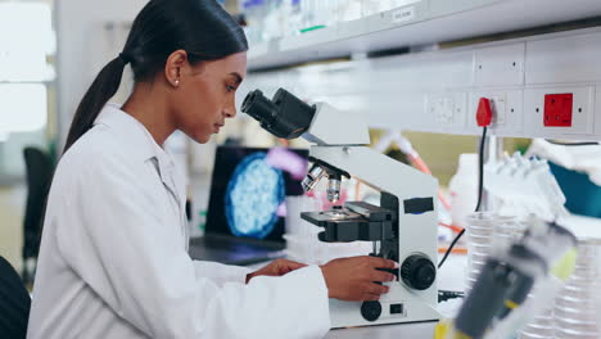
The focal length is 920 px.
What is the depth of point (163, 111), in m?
1.550
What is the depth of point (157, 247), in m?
1.365
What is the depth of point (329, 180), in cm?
153.6
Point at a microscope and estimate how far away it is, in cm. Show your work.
Location: (365, 220)
Endpoints: (283, 89), (434, 320)
Apparent span = √((434 - 283)² + (320 - 89)²) = 276 px
Actual span ≈ 46.1 cm
Depth = focal length · actual span / apparent span = 920 · 46.1 / 276 = 153.7 cm
